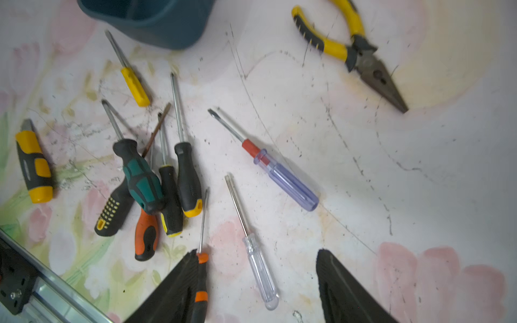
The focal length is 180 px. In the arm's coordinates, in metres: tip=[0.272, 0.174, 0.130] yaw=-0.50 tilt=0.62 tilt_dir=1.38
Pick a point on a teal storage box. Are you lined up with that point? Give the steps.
Teal storage box: at (166, 24)
Spot straight below the gripper: (278, 218)
Gap right in the image ~ -0.118 m
Gap up in the image ~ 0.199 m
Image right, in the arm's axes = (cos(yaw), sin(yaw)) = (cos(-0.50), sin(-0.50)) = (0.878, -0.479)
Image up, in the arm's axes = (-sin(yaw), cos(yaw)) = (0.479, 0.878)
Move = gap right * image right + gap up * image up = -0.118 * (0.878, -0.479) + 0.199 * (0.479, 0.878) = (-0.008, 0.231) m
Goal = tip + move = (0.272, 0.174) + (-0.008, 0.231) = (0.264, 0.405) m
Distance to move = sqrt((-0.008)**2 + 0.231**2) = 0.231 m
Lined up (within 0.02 m)? 0.231 >= 0.02, so no
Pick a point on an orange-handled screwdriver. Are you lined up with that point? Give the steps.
Orange-handled screwdriver: at (202, 295)
Spot straight below the gripper: (278, 218)
Gap right in the image ~ -0.088 m
Gap up in the image ~ -0.083 m
Image right, in the arm's axes = (cos(yaw), sin(yaw)) = (cos(-0.50), sin(-0.50)) = (0.878, -0.479)
Image up, in the arm's axes = (-sin(yaw), cos(yaw)) = (0.479, 0.878)
Move = gap right * image right + gap up * image up = -0.088 * (0.878, -0.479) + (-0.083) * (0.479, 0.878) = (-0.117, -0.031) m
Goal = tip + move = (0.272, 0.174) + (-0.117, -0.031) = (0.155, 0.143) m
Distance to move = sqrt((-0.117)**2 + (-0.031)**2) = 0.121 m
Lined up (within 0.02 m)? 0.121 >= 0.02, so no
